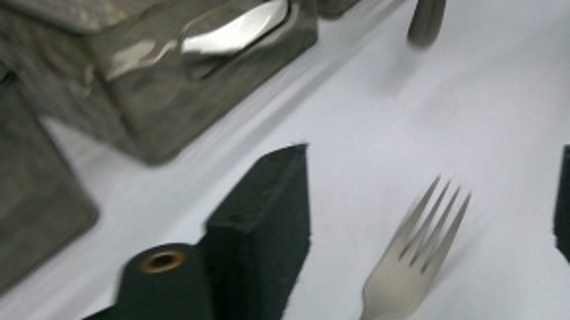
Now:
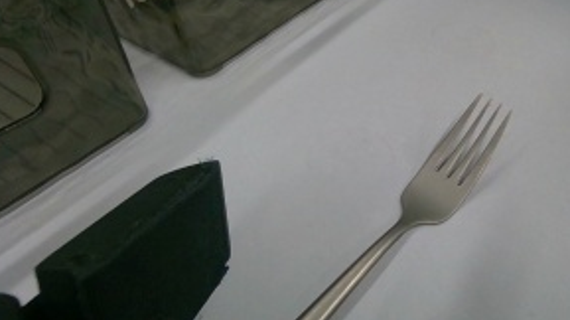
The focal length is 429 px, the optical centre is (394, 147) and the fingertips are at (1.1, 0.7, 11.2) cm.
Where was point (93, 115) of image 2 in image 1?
[38, 225]
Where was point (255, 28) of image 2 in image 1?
[212, 107]
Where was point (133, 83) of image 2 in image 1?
[78, 188]
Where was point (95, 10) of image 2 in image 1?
[30, 127]
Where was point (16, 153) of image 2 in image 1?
out of view
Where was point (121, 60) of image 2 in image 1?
[62, 168]
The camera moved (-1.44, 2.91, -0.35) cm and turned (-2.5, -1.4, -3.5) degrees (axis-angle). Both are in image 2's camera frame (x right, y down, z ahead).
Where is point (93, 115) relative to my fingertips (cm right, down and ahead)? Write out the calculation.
Same point in image 1: (38, 225)
Lens distortion: small
Without the rotation = (38, 225) rotated by (2.5, 1.4, 3.5) degrees = (54, 184)
Disparity in y = 184 - 115 = 69 px
Pixels from centre = 184 - 147 = 37 px
Depth = (focal length * move down - pixels from centre * move ahead) / disparity = (429 * 2.91 - 37 * (-0.35)) / 69 = (1248.39 - (-12.95)) / 69 = 1261.34 / 69 = 18.3 cm
Right of the camera: about -13.0 cm
Down from the camera: about -1.4 cm
Offset = (right, down, depth) - fingertips = (-13.0, -1.4, 18.3) - (1.1, 0.7, 11.2) = (-14.1, -2.1, 7.1) cm
Between the fingers? no
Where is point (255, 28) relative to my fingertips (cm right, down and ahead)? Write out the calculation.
Same point in image 1: (212, 107)
Lens distortion: small
Without the rotation = (212, 107) rotated by (2.5, 1.4, 3.5) degrees = (227, 78)
Disparity in y = 78 - 28 = 50 px
Pixels from centre = 78 - 147 = -69 px
Depth = (focal length * move down - pixels from centre * move ahead) / disparity = (429 * 2.91 - (-69) * (-0.35)) / 50 = (1248.39 - 24.15) / 50 = 1224.24 / 50 = 24.5 cm
Right of the camera = (x - centre x) * depth / focal length = (255 - 394) * 24.5 / 429 = -7.9 cm
Down from the camera = (y - centre y) * depth / focal length = (28 - 147) * 24.5 / 429 = -6.8 cm
Offset = (right, down, depth) - fingertips = (-7.9, -6.8, 24.5) - (1.1, 0.7, 11.2) = (-9.0, -7.5, 13.3) cm
Between the fingers? no
